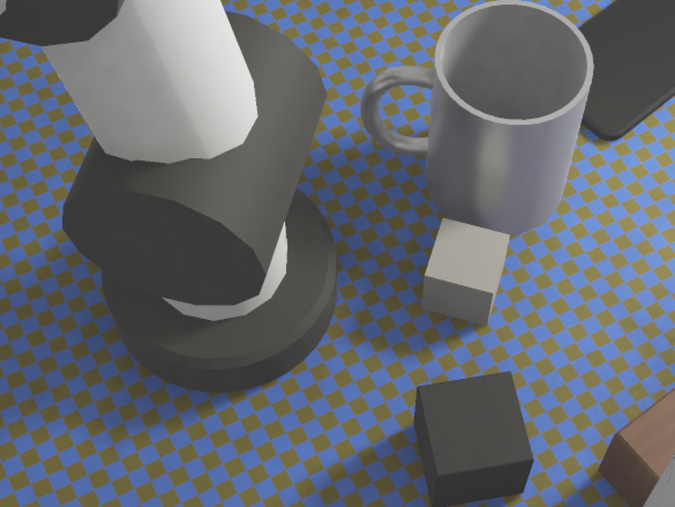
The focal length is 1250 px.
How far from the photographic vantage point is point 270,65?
1.755 feet

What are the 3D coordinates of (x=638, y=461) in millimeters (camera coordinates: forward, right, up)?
(560, 136, -94)

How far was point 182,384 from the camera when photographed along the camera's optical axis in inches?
24.63

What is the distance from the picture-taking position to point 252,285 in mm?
537

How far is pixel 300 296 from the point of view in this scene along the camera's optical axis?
62.0cm

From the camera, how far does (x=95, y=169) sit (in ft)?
1.674

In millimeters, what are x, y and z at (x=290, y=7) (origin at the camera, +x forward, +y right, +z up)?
(759, -28, 148)

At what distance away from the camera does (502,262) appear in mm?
632

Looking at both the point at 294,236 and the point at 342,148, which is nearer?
the point at 294,236

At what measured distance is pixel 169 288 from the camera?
0.560 metres

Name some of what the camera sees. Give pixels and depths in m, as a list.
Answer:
- mug (504, 82): 0.679 m
- phone (661, 42): 0.732 m
- block (472, 439): 0.569 m
- cube (464, 271): 0.625 m

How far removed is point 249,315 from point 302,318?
0.085 feet

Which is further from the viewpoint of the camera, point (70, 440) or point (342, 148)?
point (342, 148)

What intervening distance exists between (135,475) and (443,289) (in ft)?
0.578

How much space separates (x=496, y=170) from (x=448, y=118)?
0.120 ft

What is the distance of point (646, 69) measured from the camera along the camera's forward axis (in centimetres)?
72.1

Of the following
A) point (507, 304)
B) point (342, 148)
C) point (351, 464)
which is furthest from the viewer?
point (342, 148)

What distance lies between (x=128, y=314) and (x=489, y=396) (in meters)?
0.180
